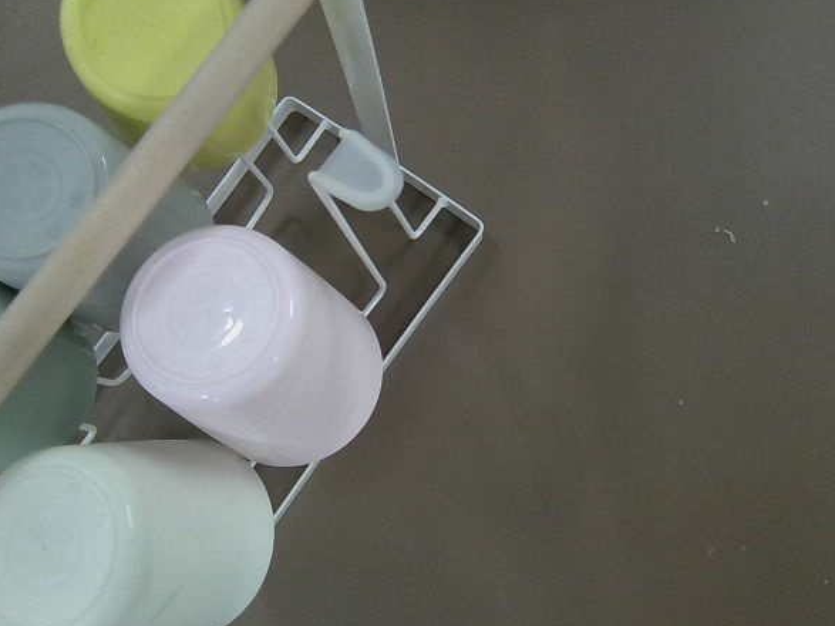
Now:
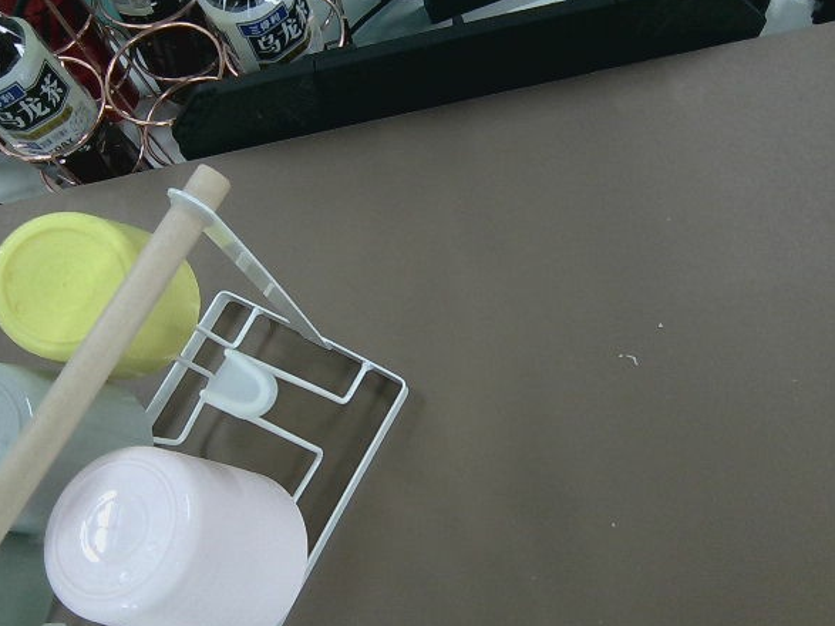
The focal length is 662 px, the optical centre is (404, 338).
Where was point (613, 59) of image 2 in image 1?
out of view
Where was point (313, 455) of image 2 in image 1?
[376, 287]
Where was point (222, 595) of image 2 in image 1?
[310, 403]
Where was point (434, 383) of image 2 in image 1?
[511, 231]
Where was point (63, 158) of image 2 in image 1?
out of view
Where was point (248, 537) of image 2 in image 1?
[339, 347]
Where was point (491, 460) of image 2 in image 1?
[562, 320]
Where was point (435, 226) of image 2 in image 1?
[535, 57]
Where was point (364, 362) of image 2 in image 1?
[441, 197]
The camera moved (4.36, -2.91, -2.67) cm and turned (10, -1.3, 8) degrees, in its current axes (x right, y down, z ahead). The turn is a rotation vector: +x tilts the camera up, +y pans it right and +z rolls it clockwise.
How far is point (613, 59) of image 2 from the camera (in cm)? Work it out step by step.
Match in image 1: out of view, so can't triangulate
Depth by eye: about 42.6 cm
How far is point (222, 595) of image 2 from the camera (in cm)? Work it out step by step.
Match in image 1: (310, 403)
Lens distortion: small
Corrected for the turn = (310, 403) rotated by (-10, 1.3, -8) degrees = (341, 534)
Shift in x = 341 - 222 = 119 px
Pixels from centre = 341 - 404 = -63 px
Depth = (focal length * move right - pixels from centre * move ahead) / shift = (662 * 4.36 - (-63) * (-2.67)) / 119 = (2886.32 - 168.21) / 119 = 2718.11 / 119 = 22.8 cm
